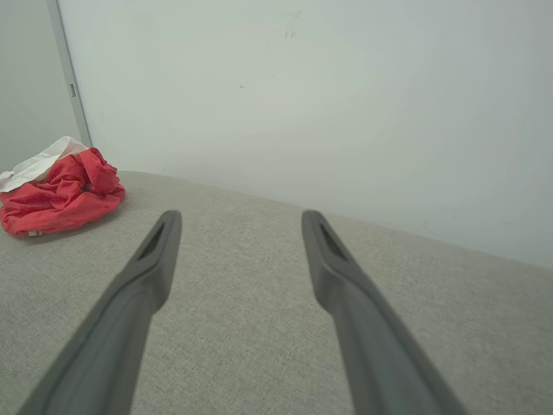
**Question:** What is the depth value of the point at (296, 50)?
**Answer:** about 0.546 m

**Question:** does the camera sit more than 0.24 m from the point at (468, 191)
**Answer:** yes

**Question:** How far from the camera would you say the point at (342, 291) is?
**Answer:** about 0.081 m

**Question:** Report the depth value at the point at (68, 68).
**Answer:** about 0.820 m

**Question:** For this image, is the camera closer to the point at (311, 399) or not, when compared with the point at (478, 112)?
**Answer:** yes

